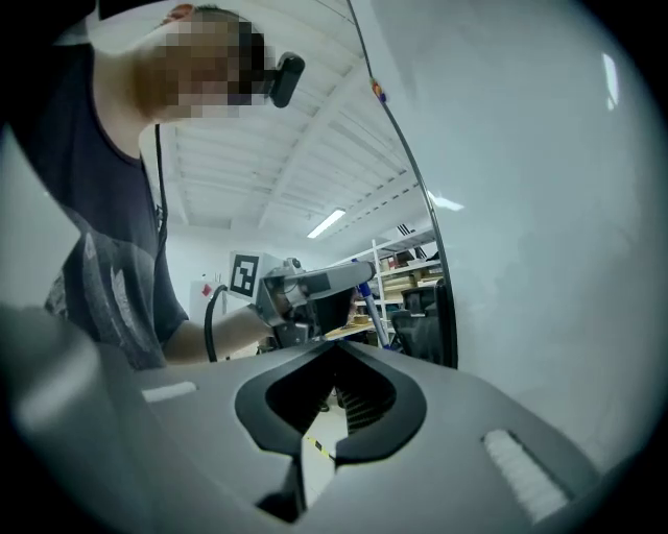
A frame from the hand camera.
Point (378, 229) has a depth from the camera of 10.1 ft.
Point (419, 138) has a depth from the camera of 0.7 ft.
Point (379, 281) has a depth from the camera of 7.3 ft.
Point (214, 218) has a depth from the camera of 8.7 ft.
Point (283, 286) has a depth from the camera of 0.6 ft.
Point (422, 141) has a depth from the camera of 0.6 ft.
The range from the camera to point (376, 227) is 10.0 ft.
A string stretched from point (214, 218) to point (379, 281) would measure 10.8 ft.
